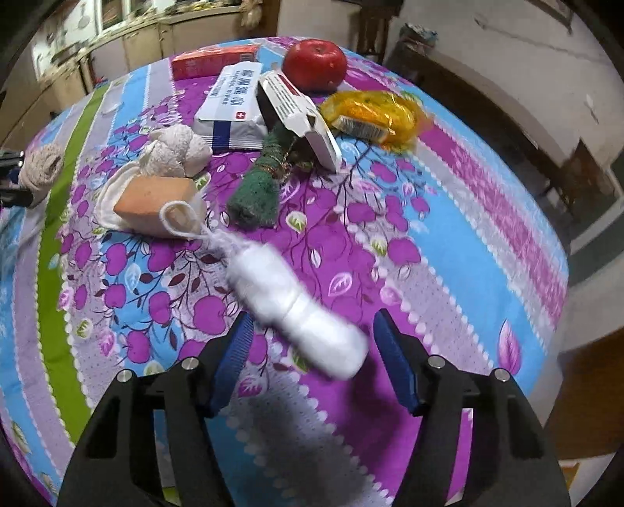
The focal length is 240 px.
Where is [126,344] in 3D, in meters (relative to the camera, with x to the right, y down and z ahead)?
(-0.106, 0.048, 0.098)

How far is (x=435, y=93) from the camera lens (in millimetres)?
703

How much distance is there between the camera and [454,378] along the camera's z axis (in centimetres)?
6.1

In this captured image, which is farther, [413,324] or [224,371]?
[413,324]

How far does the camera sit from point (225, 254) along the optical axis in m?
0.127

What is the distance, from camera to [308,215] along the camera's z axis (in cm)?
15.5

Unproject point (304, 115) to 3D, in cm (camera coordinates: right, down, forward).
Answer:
(-0.6, -9.2, 13.5)

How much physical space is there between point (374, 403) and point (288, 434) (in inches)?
1.88

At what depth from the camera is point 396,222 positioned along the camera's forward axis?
0.548ft

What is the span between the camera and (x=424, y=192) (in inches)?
7.47

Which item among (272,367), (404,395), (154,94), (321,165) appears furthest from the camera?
(154,94)

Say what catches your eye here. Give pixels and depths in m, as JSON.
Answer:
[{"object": "green scrubber", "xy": [257, 190], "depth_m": 0.131}, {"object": "white roll", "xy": [300, 308], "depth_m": 0.109}]

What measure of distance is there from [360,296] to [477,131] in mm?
904

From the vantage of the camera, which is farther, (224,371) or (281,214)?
(281,214)

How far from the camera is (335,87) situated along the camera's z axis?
234mm

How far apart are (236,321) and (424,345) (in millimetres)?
109

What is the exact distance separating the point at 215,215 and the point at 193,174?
4.0 centimetres

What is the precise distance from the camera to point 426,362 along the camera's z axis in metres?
0.071
